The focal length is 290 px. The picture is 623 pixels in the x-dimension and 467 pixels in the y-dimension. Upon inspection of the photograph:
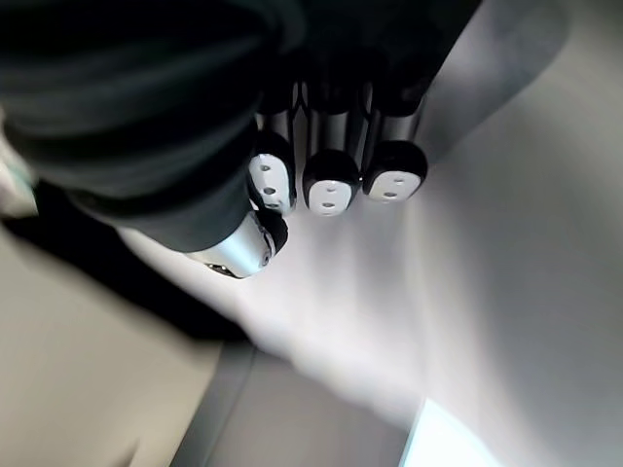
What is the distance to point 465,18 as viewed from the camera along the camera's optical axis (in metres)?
0.066

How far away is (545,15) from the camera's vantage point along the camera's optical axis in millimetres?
100

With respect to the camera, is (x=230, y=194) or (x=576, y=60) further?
(x=576, y=60)

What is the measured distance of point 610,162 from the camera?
0.358 ft

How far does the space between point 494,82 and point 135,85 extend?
0.425 ft

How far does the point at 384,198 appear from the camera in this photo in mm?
101

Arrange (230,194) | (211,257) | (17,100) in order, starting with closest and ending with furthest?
1. (17,100)
2. (230,194)
3. (211,257)

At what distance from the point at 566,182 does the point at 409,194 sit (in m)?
0.074

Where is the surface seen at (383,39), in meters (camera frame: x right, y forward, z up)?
(0.019, 0.069, 0.048)

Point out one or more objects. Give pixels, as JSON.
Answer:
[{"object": "pale sheet", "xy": [506, 242]}]

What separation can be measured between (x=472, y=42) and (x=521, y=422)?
0.636 feet

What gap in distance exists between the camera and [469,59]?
0.376ft

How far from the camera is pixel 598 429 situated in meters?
0.142

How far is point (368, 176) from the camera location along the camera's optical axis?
9.2 centimetres

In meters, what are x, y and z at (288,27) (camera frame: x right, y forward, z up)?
(-0.003, 0.062, 0.046)

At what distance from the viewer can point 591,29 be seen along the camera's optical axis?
0.316 ft

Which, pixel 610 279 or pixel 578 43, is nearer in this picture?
pixel 578 43
